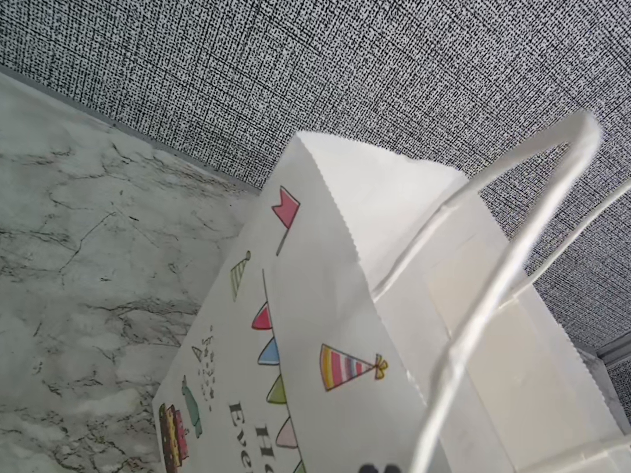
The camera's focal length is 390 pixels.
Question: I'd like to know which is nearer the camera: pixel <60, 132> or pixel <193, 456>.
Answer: Pixel <193, 456>

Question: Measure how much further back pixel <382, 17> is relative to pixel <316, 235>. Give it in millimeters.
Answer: ~284mm

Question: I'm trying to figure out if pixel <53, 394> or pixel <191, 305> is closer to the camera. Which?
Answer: Pixel <53, 394>

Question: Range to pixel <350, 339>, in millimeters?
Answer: ~113mm

